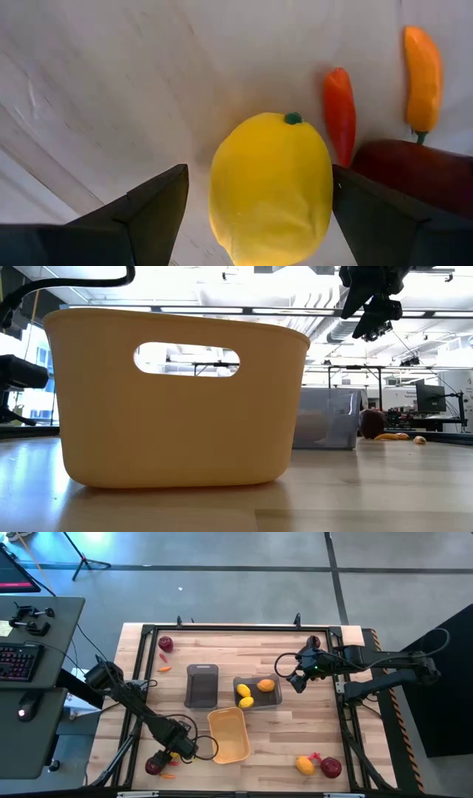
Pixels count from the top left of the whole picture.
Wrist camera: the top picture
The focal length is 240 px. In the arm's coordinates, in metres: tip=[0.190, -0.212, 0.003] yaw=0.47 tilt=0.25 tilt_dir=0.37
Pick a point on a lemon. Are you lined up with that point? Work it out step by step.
Lemon: at (270, 187)
Going straight down, the gripper lands at: (259, 176)
Gap right in the image ≈ -0.003 m
Gap up in the image ≈ 0.007 m (measured in the arm's xy plane; from this camera angle, the point appears below the landing spot)
Image right, in the arm's axes = (cos(yaw), sin(yaw)) = (cos(0.47), sin(0.47)) = (0.892, 0.453)
Image up, in the arm's axes = (-sin(yaw), cos(yaw)) = (-0.453, 0.892)
Move = gap right * image right + gap up * image up = -0.003 * (0.892, 0.453) + 0.007 * (-0.453, 0.892) = (-0.006, 0.005) m
Target = tip + move = (0.190, -0.212) + (-0.006, 0.005) = (0.184, -0.207) m
Distance to move = sqrt((-0.006)^2 + 0.005^2) = 0.008 m
Lined up (within 0.02 m)? 0.008 < 0.02, so yes
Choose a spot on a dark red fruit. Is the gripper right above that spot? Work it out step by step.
Dark red fruit: at (418, 174)
Going straight down, the gripper lands at: (259, 176)
Gap right in the image ≈ 0.067 m
Gap up in the image ≈ 0.003 m
Image right, in the arm's axes = (cos(yaw), sin(yaw)) = (cos(0.47), sin(0.47)) = (0.892, 0.453)
Image up, in the arm's axes = (-sin(yaw), cos(yaw)) = (-0.453, 0.892)
Move = gap right * image right + gap up * image up = 0.067 * (0.892, 0.453) + 0.003 * (-0.453, 0.892) = (0.058, 0.033) m
Target = tip + move = (0.190, -0.212) + (0.058, 0.033) = (0.248, -0.179) m
Distance to move = sqrt(0.058^2 + 0.033^2) = 0.067 m
Lined up (within 0.02 m)? 0.067 >= 0.02, so no
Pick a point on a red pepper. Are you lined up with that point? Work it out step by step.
Red pepper: at (339, 114)
Going straight down, the gripper lands at: (259, 176)
Gap right in the image ≈ 0.046 m
Gap up in the image ≈ 0.023 m
Image right, in the arm's axes = (cos(yaw), sin(yaw)) = (cos(0.47), sin(0.47)) = (0.892, 0.453)
Image up, in the arm's axes = (-sin(yaw), cos(yaw)) = (-0.453, 0.892)
Move = gap right * image right + gap up * image up = 0.046 * (0.892, 0.453) + 0.023 * (-0.453, 0.892) = (0.031, 0.041) m
Target = tip + move = (0.190, -0.212) + (0.031, 0.041) = (0.221, -0.171) m
Distance to move = sqrt(0.031^2 + 0.041^2) = 0.051 m
Lined up (within 0.02 m)? 0.051 >= 0.02, so no
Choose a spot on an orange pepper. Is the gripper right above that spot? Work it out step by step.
Orange pepper: at (422, 78)
Going straight down, the gripper lands at: (259, 176)
Gap right in the image ≈ 0.093 m
Gap up in the image ≈ 0.039 m
Image right, in the arm's axes = (cos(yaw), sin(yaw)) = (cos(0.47), sin(0.47)) = (0.892, 0.453)
Image up, in the arm's axes = (-sin(yaw), cos(yaw)) = (-0.453, 0.892)
Move = gap right * image right + gap up * image up = 0.093 * (0.892, 0.453) + 0.039 * (-0.453, 0.892) = (0.065, 0.077) m
Target = tip + move = (0.190, -0.212) + (0.065, 0.077) = (0.255, -0.135) m
Distance to move = sqrt(0.065^2 + 0.077^2) = 0.101 m
Lined up (within 0.02 m)? 0.101 >= 0.02, so no
